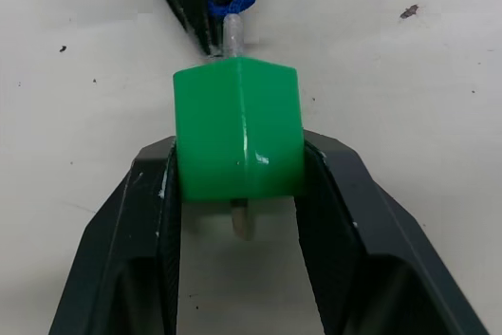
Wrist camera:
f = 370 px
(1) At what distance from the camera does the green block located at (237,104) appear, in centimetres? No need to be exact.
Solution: 8 centimetres.
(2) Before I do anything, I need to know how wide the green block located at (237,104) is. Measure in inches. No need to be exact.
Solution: 1 inch.
